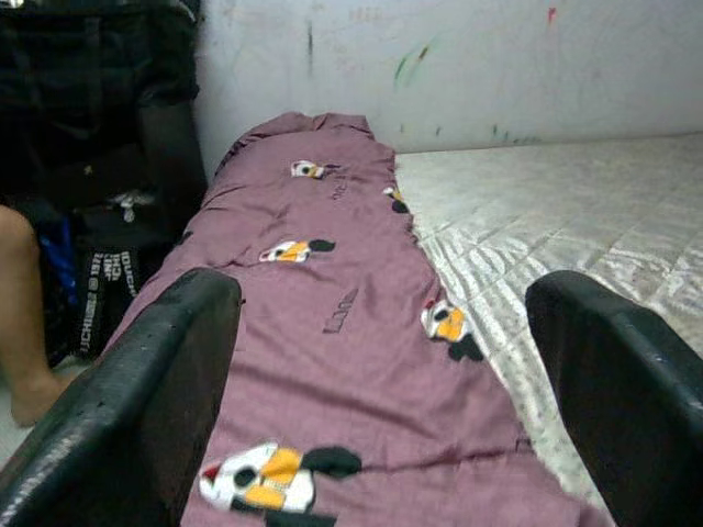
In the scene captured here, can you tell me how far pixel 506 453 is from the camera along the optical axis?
38.5 cm

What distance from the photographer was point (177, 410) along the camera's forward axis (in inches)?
2.70

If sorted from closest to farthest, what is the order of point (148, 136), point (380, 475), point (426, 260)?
point (380, 475) → point (426, 260) → point (148, 136)

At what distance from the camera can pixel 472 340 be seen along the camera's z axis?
54.1 centimetres

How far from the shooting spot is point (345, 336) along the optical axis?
22.27 inches

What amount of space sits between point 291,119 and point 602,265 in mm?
1005

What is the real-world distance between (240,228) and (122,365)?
0.893 metres

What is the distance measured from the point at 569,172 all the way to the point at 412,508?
1092 millimetres

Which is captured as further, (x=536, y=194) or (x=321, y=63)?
(x=321, y=63)

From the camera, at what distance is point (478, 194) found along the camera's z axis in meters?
1.069

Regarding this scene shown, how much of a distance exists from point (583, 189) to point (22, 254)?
1.240 metres

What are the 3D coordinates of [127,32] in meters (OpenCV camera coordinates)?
(-0.503, -0.516, 1.002)

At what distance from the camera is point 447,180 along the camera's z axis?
46.56 inches

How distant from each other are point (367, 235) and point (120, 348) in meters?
0.779

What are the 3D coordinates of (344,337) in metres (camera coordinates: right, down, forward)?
(-0.009, 0.096, 0.564)

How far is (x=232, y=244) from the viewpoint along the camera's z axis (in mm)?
864

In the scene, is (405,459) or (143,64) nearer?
(405,459)

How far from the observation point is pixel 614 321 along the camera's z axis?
0.240 feet

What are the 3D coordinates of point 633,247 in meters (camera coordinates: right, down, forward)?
(0.490, -0.024, 0.775)

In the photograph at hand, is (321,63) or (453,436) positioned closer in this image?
(453,436)

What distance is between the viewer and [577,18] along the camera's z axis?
1.335 m

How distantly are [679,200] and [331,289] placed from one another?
81.2 centimetres

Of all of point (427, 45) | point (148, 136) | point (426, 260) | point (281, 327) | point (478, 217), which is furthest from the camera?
point (427, 45)
